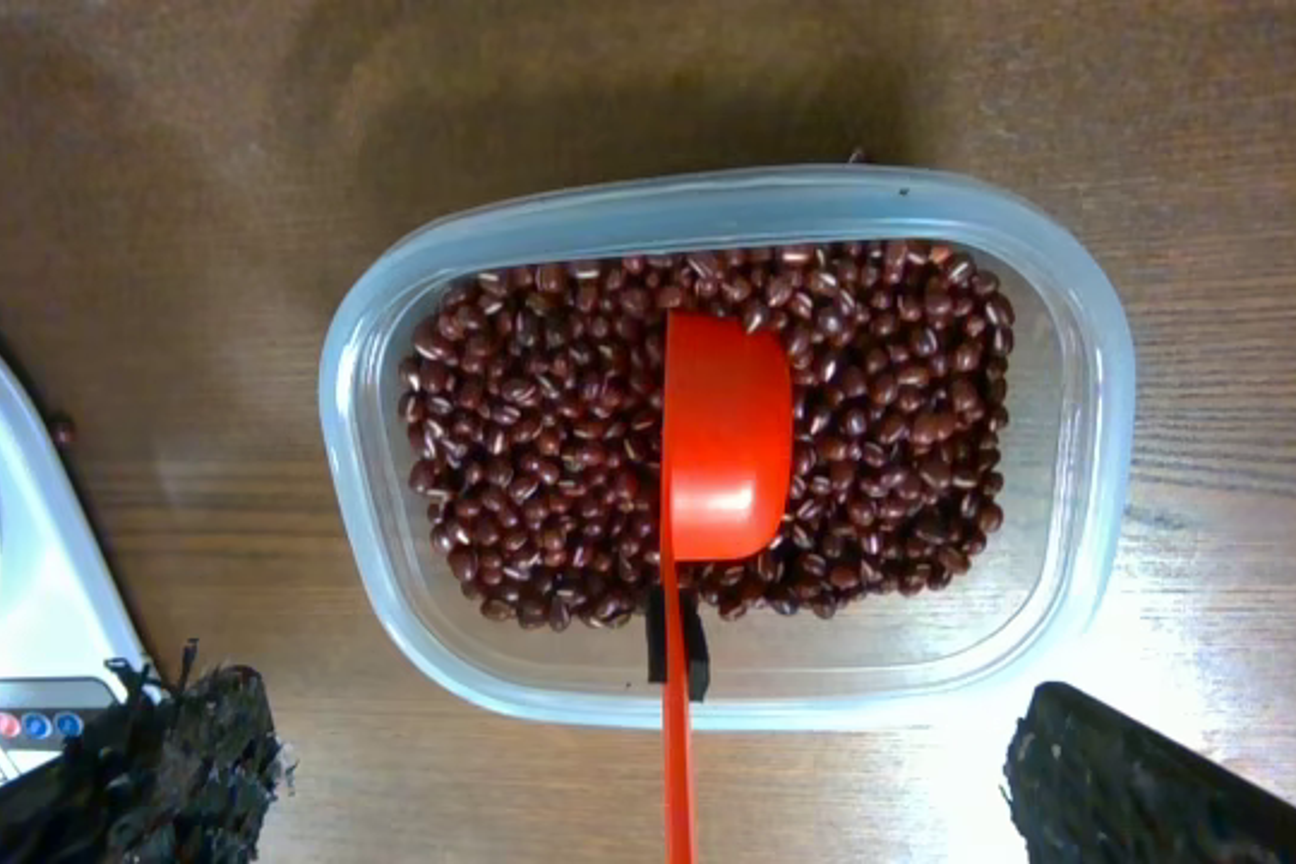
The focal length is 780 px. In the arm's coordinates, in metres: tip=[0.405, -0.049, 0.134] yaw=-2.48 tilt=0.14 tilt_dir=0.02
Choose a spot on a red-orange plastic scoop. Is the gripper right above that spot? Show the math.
Red-orange plastic scoop: pixel (726, 440)
Where the gripper would land: (694, 474)
Offset right in the image ≈ 0.006 m
Offset up in the image ≈ 0.008 m
Image right, in the arm's axes = (cos(yaw), sin(yaw)) = (cos(-2.48), sin(-2.48)) = (-0.789, -0.614)
Image up, in the arm's axes = (-sin(yaw), cos(yaw)) = (0.614, -0.789)
Move = offset right * image right + offset up * image up = 0.006 * (-0.789, -0.614) + 0.008 * (0.614, -0.789) = (0.000, -0.010) m
New position = tip + move = (0.405, -0.049) + (0.000, -0.010) = (0.405, -0.059) m
Length of the move = sqrt(0.000^2 + (-0.010)^2) = 0.010 m
Lined up (within 0.02 m)? 0.010 < 0.02, so yes
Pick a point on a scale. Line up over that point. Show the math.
Scale: pixel (13, 625)
Where the gripper would land: (694, 474)
Offset right in the image ≈ -0.238 m
Offset up in the image ≈ -0.089 m
Image right, in the arm's axes = (cos(yaw), sin(yaw)) = (cos(-2.48), sin(-2.48)) = (-0.789, -0.614)
Image up, in the arm's axes = (-sin(yaw), cos(yaw)) = (0.614, -0.789)
Move = offset right * image right + offset up * image up = -0.238 * (-0.789, -0.614) + (-0.089) * (0.614, -0.789) = (0.133, 0.216) m
New position = tip + move = (0.405, -0.049) + (0.133, 0.216) = (0.538, 0.167) m
Length of the move = sqrt(0.133^2 + 0.216^2) = 0.254 m
Lined up before moving (within 0.02 m)? 0.254 >= 0.02, so no
